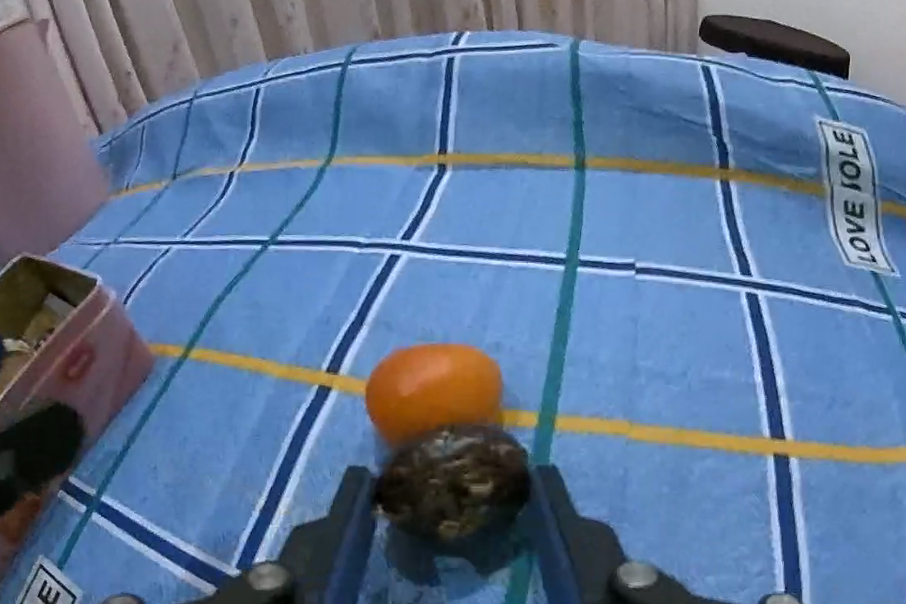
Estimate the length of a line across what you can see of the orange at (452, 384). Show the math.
True size ≈ 4.0 cm
Endpoints: (366, 405), (501, 373)
Size in pixels = √((501 − 366)² + (405 − 373)²) = 139 px
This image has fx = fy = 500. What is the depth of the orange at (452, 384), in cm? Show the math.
Distance from the camera = focal length × true size ÷ size in pixels = 500 × 4.0 ÷ 139 = 14.4 cm
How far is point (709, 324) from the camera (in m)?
0.169
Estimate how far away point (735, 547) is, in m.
0.113
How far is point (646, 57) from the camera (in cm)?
23.0
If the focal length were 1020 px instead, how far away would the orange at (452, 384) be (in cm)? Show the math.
Distance from the camera = focal length × true size ÷ size in pixels = 1020 × 4.0 ÷ 139 = 29.4 cm
